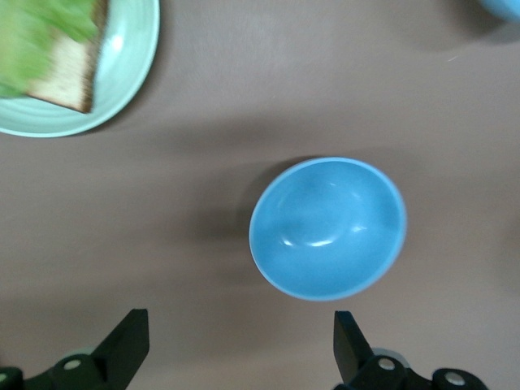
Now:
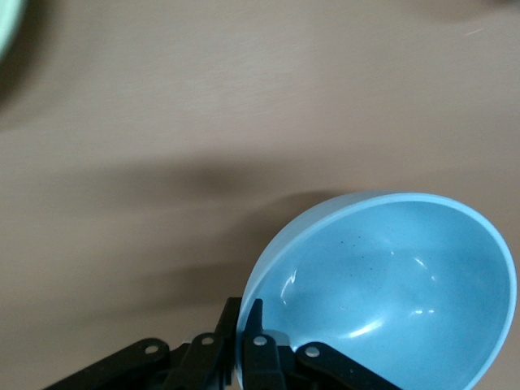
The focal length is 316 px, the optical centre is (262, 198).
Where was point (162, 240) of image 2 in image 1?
[227, 196]
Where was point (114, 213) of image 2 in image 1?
[198, 178]
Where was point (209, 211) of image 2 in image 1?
[258, 178]
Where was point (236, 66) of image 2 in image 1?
[280, 83]
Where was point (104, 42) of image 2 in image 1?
[196, 68]
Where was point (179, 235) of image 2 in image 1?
[238, 193]
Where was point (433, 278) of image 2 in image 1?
[399, 224]
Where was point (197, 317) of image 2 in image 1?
[248, 247]
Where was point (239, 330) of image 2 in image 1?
on the gripper
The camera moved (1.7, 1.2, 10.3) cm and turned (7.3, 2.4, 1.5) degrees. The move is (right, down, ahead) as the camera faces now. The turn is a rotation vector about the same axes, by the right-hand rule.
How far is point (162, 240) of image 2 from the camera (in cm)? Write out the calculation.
Match in image 1: (227, 196)
Lens distortion: small
With the camera's turn undone = (227, 196) rotated by (-7.3, -2.4, -1.5) degrees = (214, 238)
Disparity in x = 214 − 162 = 52 px
Pixels from centre = 214 − 262 = -48 px
Depth = (focal length × move right − pixels from centre × move ahead) ÷ disparity = (316 × 1.7 − (-48) × 10.3) ÷ 52 = (537.2 − (-494.4)) ÷ 52 = 1031.6 ÷ 52 = 19.8 cm
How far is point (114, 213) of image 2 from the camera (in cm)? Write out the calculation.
Match in image 1: (198, 178)
Lens distortion: small
With the camera's turn undone = (198, 178) rotated by (-7.3, -2.4, -1.5) degrees = (184, 220)
Disparity in x = 184 − 114 = 70 px
Pixels from centre = 184 − 262 = -78 px
Depth = (focal length × move right − pixels from centre × move ahead) ÷ disparity = (316 × 1.7 − (-78) × 10.3) ÷ 70 = (537.2 − (-803.4)) ÷ 70 = 1340.6 ÷ 70 = 19.2 cm
